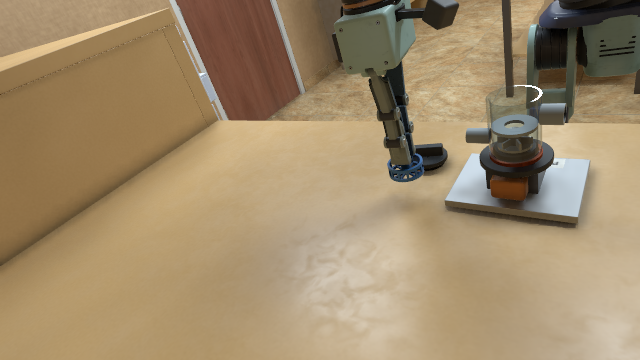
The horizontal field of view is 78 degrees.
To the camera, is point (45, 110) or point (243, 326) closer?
point (243, 326)

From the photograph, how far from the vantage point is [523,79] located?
2.754 metres

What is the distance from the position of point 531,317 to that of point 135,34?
0.951 metres

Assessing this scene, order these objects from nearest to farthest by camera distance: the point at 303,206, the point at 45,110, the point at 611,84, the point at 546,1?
the point at 303,206, the point at 45,110, the point at 611,84, the point at 546,1

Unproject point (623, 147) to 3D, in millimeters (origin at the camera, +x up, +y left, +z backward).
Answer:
(43, -405, -527)

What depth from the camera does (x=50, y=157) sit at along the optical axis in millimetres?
805

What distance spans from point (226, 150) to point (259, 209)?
30.6 centimetres

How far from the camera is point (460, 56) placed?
3.495 meters

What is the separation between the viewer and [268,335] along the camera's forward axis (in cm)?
43.4

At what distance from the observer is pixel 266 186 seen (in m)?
0.718

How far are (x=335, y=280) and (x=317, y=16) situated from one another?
12.737 ft

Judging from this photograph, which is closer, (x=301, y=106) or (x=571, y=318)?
(x=571, y=318)

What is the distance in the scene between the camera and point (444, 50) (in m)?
3.755

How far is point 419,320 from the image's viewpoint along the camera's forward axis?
39.6 centimetres

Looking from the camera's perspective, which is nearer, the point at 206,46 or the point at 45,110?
the point at 45,110

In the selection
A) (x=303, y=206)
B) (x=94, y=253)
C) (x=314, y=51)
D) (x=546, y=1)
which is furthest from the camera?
(x=314, y=51)

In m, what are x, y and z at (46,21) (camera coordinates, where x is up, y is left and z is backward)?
(0.858, 1.481, -2.140)

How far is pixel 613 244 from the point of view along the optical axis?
40.6 cm

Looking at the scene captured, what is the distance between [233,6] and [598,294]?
3.279 m

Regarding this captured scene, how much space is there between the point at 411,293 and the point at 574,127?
1.279 feet

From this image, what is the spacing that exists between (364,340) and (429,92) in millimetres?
2874

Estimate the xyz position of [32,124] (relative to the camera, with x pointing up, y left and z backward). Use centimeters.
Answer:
(10.9, 56.4, -77.5)

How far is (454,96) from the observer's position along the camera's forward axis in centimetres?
284.3
